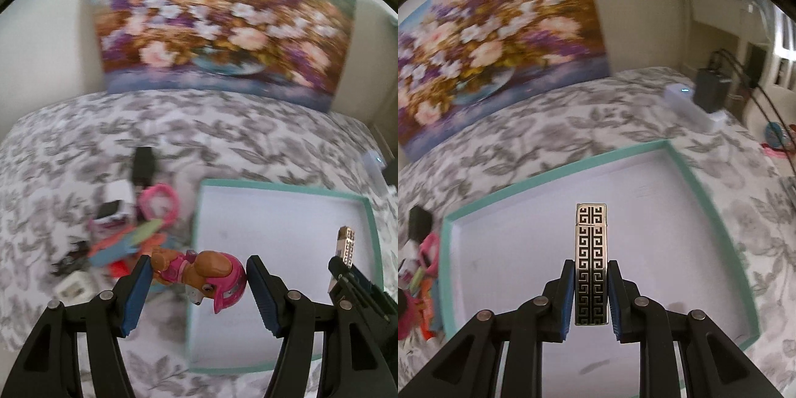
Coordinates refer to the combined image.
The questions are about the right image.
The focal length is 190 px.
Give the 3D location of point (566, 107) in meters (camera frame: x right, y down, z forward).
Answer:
(-0.053, -0.170, 0.314)

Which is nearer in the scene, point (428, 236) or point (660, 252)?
point (660, 252)

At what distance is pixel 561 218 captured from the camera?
0.643 feet

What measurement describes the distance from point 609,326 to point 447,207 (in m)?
0.29

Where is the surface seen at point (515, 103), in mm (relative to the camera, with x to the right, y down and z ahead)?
(-181, -224, 363)

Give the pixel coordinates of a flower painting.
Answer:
(487, 61)

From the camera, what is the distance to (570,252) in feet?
0.58

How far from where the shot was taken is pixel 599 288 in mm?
103

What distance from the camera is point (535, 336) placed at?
5.1 cm

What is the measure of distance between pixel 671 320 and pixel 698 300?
0.10 meters

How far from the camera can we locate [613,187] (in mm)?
208

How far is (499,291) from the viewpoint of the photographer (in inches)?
6.30

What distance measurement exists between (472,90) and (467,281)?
39.2 cm

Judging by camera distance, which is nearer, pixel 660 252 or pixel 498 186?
pixel 660 252

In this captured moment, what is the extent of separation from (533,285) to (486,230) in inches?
3.75

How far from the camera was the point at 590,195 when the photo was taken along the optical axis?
0.21 metres

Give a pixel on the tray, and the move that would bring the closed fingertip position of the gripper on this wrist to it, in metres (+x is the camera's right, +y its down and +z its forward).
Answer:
(554, 172), offset (-0.040, -0.077, 0.071)

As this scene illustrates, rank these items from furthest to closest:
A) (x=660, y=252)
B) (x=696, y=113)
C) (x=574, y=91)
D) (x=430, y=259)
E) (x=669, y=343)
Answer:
(x=574, y=91)
(x=696, y=113)
(x=430, y=259)
(x=660, y=252)
(x=669, y=343)

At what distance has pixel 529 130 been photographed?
29.2 cm
